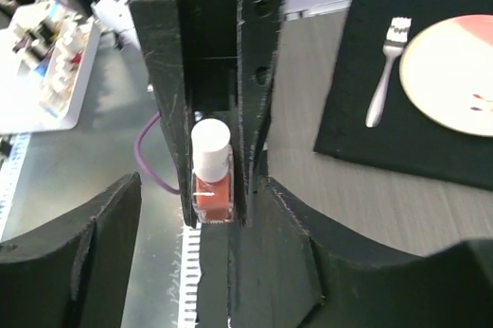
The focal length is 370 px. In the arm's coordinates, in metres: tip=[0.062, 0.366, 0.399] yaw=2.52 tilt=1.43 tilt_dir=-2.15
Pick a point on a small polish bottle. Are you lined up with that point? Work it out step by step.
Small polish bottle: pixel (212, 151)
Where the gripper would land if lowered vertically: (212, 204)
Error right in the image ≈ 0.008 m
Error up in the image ≈ 0.009 m
Image right, in the arm's axes = (cos(yaw), sin(yaw)) = (cos(2.52), sin(2.52)) = (-0.813, 0.582)
Image up, in the arm's axes = (-sin(yaw), cos(yaw)) = (-0.582, -0.813)
Move = error right * image right + error up * image up = 0.008 * (-0.813, 0.582) + 0.009 * (-0.582, -0.813) = (-0.012, -0.003) m
Target = tip + move = (0.062, 0.366) + (-0.012, -0.003) = (0.050, 0.363) m
Distance to move = sqrt((-0.012)^2 + (-0.003)^2) = 0.012 m
Lined up (within 0.02 m)? 0.012 < 0.02, so yes
